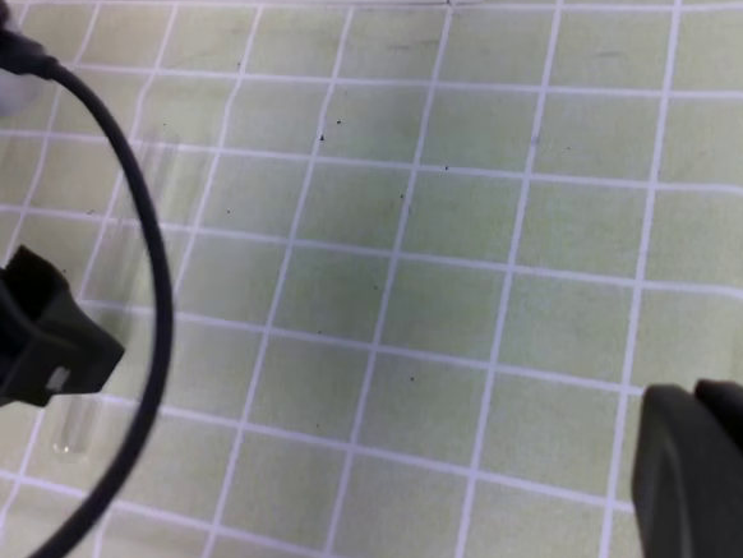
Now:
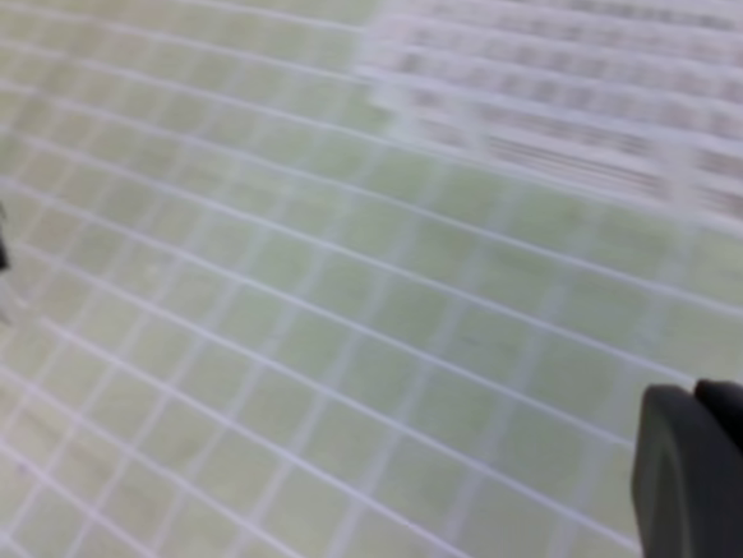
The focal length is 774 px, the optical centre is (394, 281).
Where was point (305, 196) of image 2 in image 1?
out of view
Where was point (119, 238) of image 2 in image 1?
out of view
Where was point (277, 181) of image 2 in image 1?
out of view
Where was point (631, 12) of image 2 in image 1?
out of view
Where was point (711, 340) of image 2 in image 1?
[383, 118]
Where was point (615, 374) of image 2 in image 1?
[298, 180]
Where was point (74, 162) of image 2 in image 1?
out of view
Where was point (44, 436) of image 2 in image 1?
out of view
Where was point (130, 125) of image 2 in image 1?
out of view
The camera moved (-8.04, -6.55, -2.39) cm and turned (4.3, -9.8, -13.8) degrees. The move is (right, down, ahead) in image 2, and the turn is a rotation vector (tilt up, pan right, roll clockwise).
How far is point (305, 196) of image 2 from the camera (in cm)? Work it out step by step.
Same point in image 1: out of view, so can't triangulate
Estimated depth ≈ 48.6 cm
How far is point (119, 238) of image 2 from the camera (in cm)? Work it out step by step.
Same point in image 1: out of view, so can't triangulate
Estimated depth ≈ 52.5 cm
